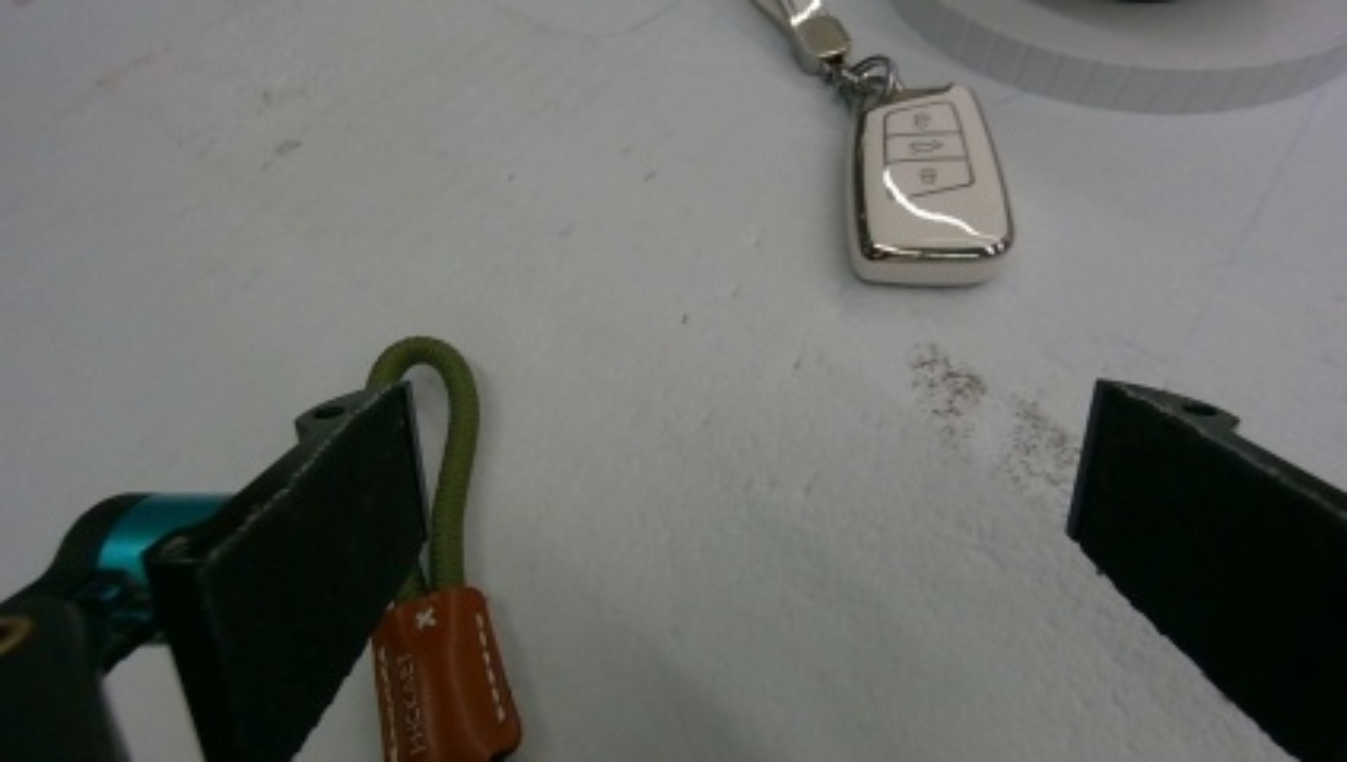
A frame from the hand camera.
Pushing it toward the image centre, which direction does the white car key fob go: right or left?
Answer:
Left
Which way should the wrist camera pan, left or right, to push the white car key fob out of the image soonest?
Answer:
Left
